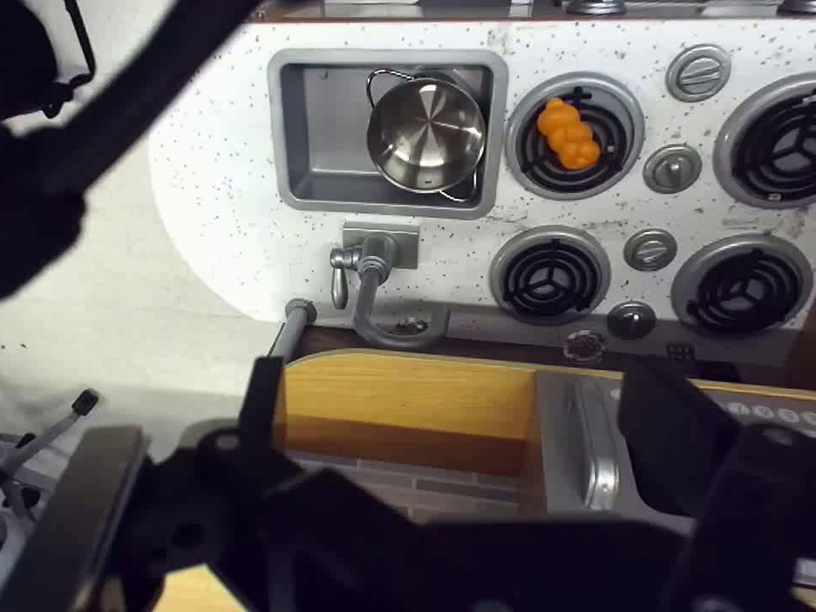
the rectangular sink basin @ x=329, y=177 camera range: 79.8 cm
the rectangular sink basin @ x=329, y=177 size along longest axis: 25.5 cm
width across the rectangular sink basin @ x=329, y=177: 18.0 cm
